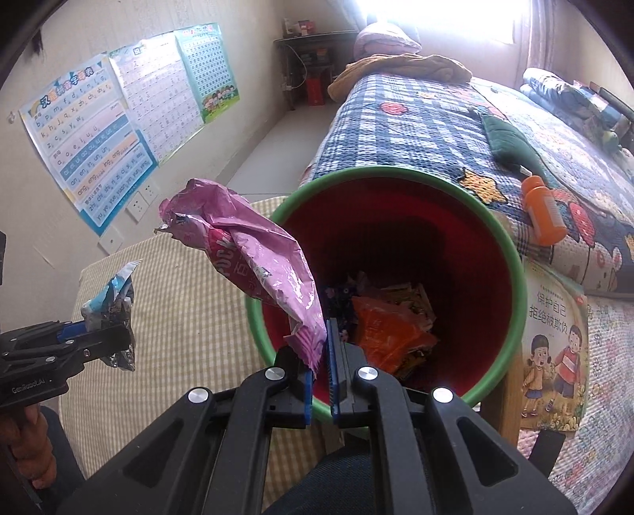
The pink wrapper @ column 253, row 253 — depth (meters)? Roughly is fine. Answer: Estimated at 0.10 m.
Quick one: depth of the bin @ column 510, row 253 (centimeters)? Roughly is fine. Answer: It's about 16 cm away.
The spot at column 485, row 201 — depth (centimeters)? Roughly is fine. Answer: 30 cm.
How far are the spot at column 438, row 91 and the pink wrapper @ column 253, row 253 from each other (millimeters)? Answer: Best guess: 1042 mm.
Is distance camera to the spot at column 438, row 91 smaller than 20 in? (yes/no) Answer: no
